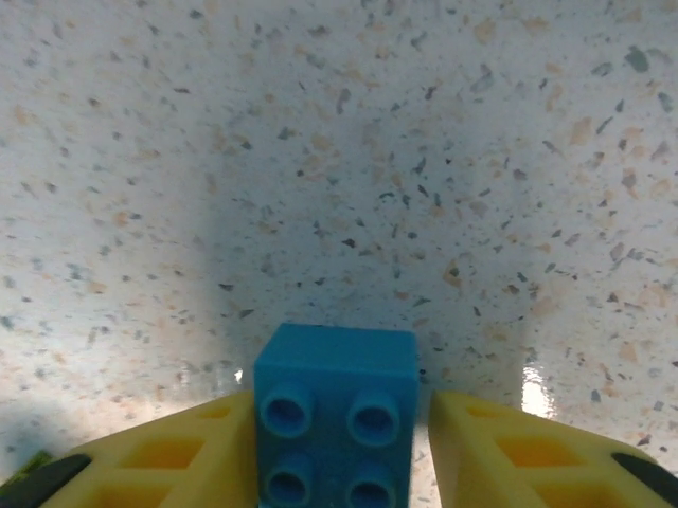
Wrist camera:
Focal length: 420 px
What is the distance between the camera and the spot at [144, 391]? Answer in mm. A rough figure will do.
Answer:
107
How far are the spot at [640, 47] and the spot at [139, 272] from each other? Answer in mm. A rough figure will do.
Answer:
114
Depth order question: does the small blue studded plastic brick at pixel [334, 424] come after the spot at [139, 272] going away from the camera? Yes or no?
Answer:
no
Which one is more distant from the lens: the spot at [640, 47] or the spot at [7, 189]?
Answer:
spot at [7, 189]
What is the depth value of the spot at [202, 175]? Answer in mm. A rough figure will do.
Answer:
91
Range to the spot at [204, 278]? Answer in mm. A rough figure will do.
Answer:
97
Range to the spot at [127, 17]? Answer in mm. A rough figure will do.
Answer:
86
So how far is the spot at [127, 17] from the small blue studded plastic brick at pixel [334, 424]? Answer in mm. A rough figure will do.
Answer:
93
